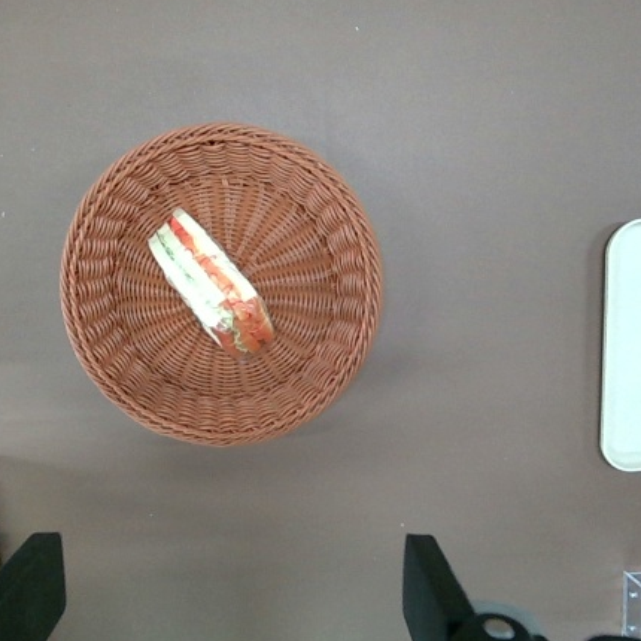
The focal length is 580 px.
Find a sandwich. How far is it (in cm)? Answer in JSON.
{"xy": [210, 282], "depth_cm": 46.8}
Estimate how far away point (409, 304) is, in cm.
58.7
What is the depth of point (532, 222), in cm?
57.3
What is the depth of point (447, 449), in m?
0.62
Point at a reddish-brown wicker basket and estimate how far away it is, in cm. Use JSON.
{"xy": [306, 351], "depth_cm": 58.1}
